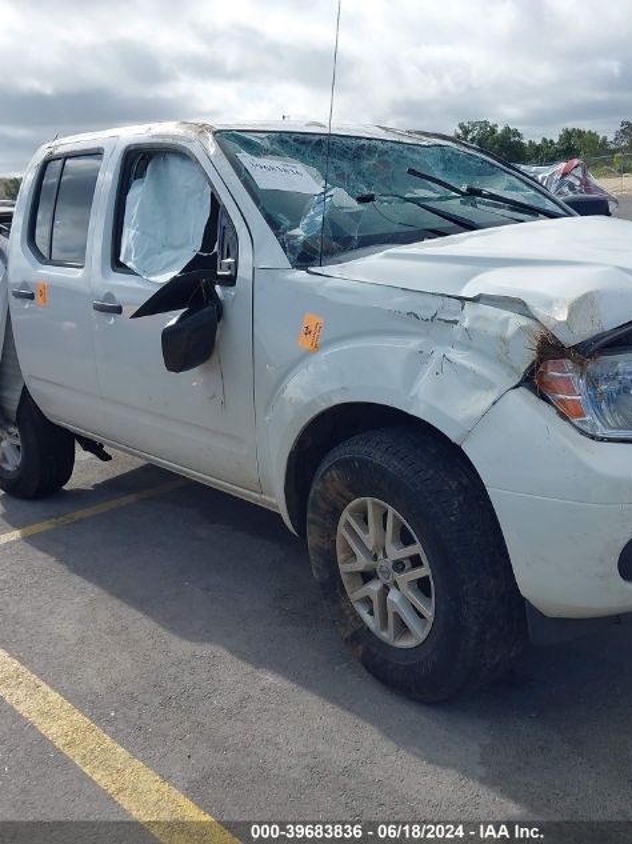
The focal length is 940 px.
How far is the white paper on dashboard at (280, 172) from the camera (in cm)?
372.9
